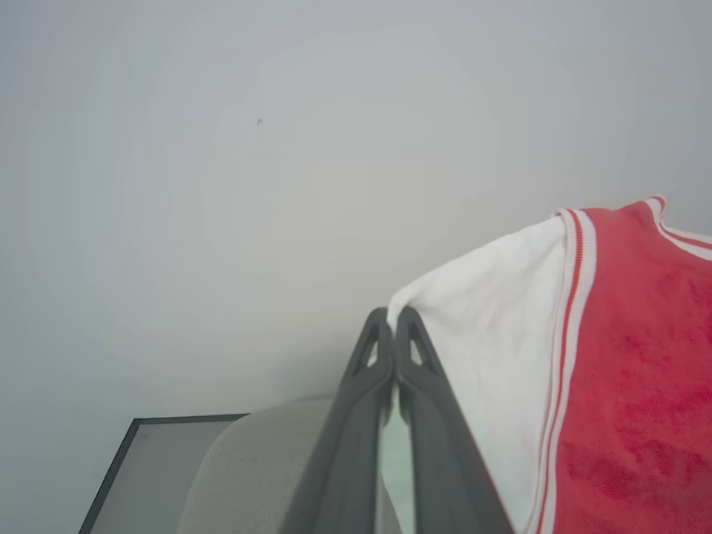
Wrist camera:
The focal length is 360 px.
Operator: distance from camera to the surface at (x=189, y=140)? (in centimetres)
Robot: 40.1 cm
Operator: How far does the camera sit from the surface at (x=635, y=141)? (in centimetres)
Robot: 36.0 cm
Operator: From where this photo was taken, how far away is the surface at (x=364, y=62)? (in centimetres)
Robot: 33.9 cm
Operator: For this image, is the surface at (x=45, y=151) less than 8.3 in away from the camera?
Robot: No
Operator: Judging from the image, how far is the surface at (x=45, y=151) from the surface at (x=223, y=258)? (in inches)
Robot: 8.3 in
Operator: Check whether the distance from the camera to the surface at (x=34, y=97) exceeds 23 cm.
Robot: Yes
